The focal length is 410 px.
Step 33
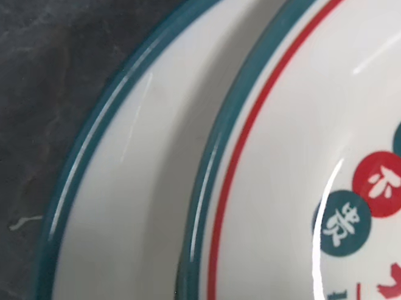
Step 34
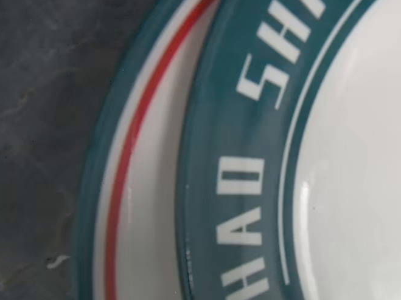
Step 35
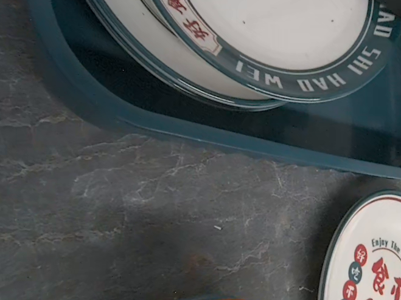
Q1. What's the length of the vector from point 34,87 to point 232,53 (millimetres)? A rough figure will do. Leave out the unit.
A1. 109

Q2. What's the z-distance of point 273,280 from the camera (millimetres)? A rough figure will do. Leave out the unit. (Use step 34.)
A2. 100

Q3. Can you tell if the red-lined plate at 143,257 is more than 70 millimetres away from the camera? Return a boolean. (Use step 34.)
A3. True

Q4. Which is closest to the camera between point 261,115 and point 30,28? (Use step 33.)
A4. point 261,115

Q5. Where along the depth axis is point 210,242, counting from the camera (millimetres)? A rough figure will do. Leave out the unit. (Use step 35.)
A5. 276

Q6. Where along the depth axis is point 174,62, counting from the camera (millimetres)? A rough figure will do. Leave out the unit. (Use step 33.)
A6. 115

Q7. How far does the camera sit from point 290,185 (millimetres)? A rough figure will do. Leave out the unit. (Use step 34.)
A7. 101

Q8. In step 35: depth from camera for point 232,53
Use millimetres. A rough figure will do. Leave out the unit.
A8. 263

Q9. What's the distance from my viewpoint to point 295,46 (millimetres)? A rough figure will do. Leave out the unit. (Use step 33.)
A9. 100

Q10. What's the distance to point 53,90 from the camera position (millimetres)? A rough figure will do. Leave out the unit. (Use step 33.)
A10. 134

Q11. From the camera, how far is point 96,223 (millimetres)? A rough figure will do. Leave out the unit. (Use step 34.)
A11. 107

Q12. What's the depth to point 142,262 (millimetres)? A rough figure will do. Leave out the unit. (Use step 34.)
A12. 107

